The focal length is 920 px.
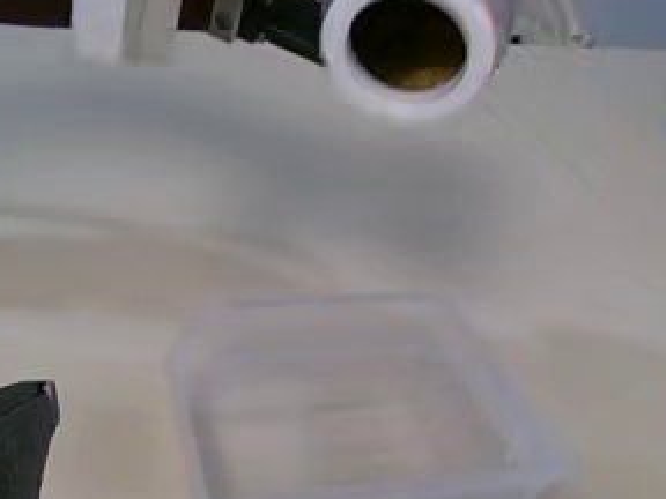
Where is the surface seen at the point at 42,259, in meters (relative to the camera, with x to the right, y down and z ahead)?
(-0.127, 0.004, 0.397)

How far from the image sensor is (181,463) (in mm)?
299

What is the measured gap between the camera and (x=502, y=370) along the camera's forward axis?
364 mm

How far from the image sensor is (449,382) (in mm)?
350

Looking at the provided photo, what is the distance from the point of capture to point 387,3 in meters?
0.255

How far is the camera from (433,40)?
0.256 meters

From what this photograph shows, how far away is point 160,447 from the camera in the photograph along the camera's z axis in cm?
30.4

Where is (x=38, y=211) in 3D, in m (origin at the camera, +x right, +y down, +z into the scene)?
(-0.140, -0.018, 0.433)

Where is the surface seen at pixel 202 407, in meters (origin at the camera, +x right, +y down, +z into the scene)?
(-0.046, 0.057, 0.323)

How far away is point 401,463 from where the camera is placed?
0.312 metres

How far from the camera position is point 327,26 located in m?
0.250

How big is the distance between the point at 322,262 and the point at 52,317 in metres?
0.127

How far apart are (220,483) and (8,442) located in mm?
217

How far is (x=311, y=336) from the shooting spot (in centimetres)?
33.7

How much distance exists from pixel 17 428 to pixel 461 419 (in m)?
0.265
